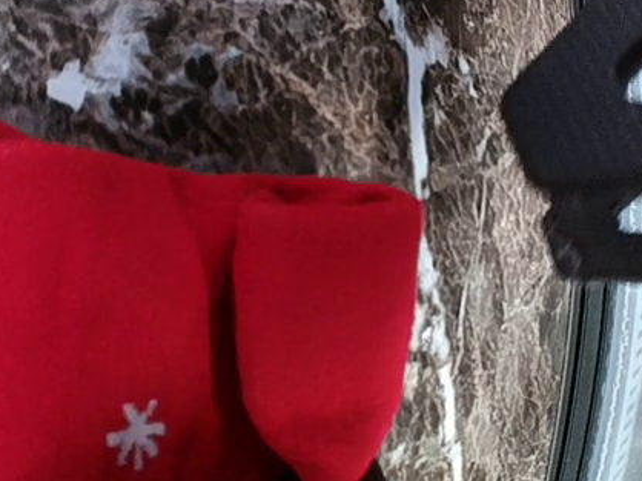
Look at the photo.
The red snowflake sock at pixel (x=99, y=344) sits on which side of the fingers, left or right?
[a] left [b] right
a
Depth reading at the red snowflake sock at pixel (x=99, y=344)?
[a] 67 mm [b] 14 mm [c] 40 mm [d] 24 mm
a
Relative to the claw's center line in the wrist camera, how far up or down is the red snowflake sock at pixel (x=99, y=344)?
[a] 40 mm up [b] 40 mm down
a
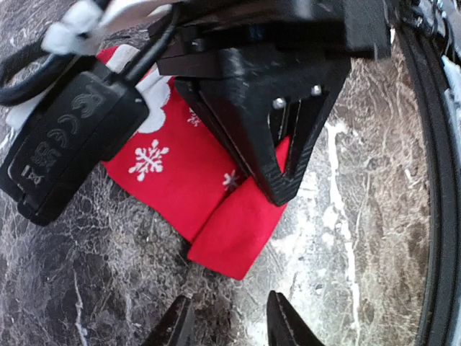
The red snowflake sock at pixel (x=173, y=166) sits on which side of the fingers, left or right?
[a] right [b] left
b
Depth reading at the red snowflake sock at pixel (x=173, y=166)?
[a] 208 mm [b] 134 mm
b
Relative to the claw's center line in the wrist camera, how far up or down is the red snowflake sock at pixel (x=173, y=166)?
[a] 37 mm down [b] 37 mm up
b
